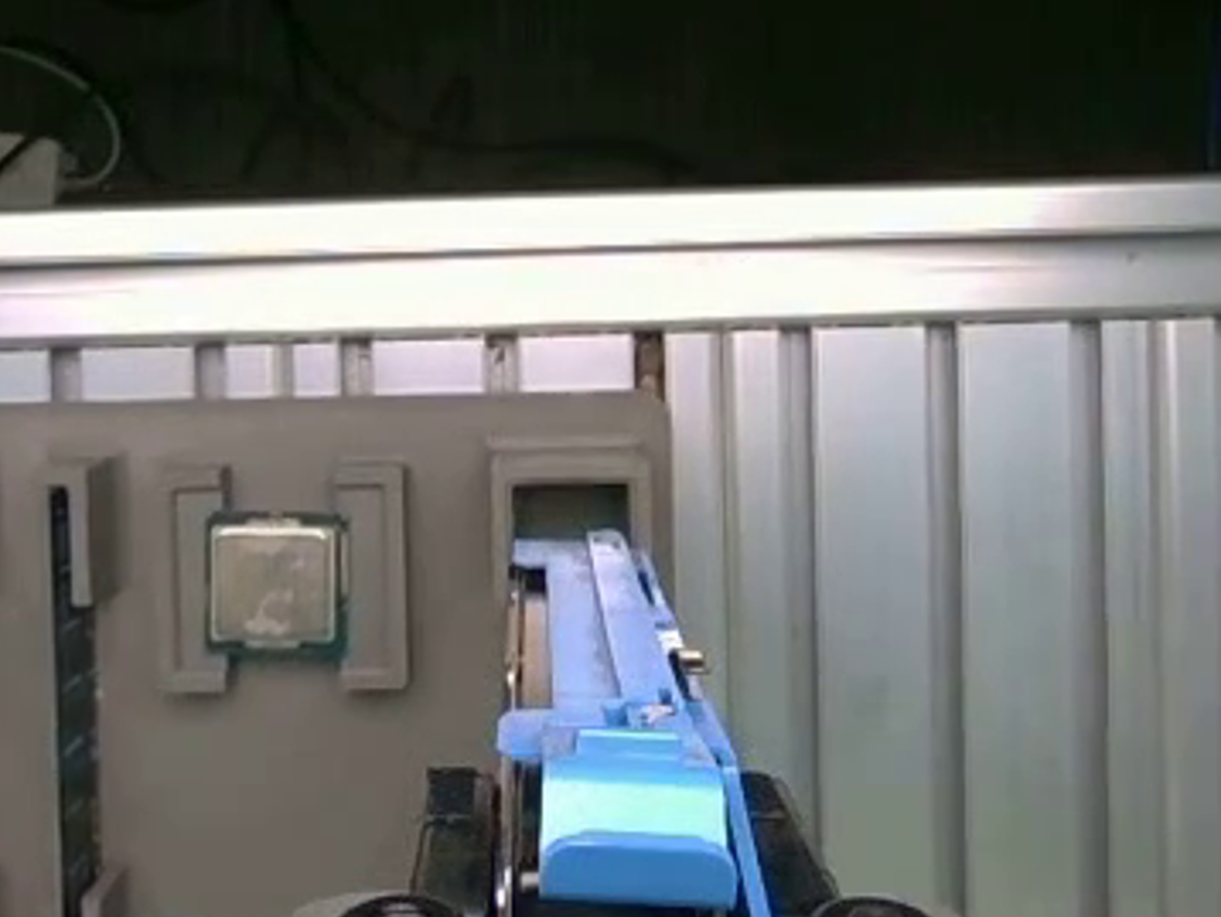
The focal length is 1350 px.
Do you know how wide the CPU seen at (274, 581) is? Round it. Around 4 cm
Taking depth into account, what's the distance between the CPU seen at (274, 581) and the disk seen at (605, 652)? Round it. Around 18 cm
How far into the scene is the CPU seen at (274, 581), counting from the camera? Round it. Around 35 cm
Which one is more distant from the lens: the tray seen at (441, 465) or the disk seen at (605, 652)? The tray
